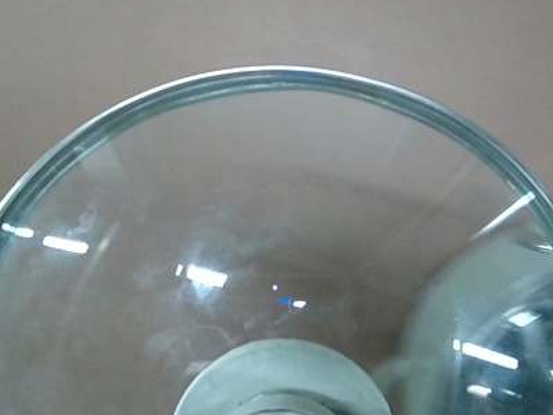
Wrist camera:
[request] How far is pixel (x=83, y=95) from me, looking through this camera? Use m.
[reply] 0.459 m.
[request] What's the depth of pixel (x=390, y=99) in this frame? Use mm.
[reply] 177 mm.
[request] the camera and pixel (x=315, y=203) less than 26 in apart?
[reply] Yes.
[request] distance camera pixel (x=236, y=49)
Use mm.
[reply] 440 mm.
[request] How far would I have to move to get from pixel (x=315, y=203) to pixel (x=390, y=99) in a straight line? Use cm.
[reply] 23.3 cm.
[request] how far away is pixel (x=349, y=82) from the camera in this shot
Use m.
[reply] 0.178 m.
